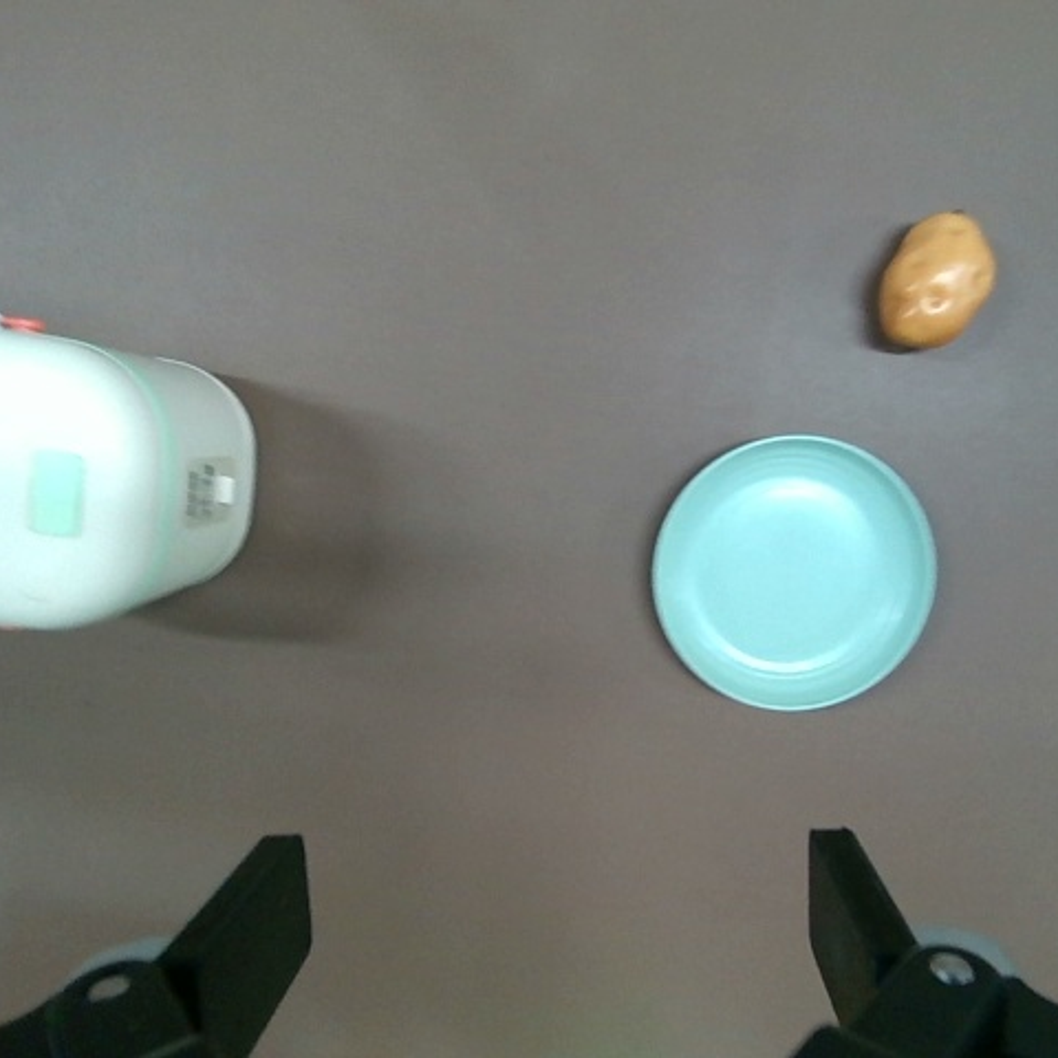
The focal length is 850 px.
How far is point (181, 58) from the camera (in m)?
0.590
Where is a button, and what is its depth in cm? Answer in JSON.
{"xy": [58, 492], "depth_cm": 44.3}
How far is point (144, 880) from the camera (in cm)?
65.9
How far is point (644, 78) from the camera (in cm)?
58.8
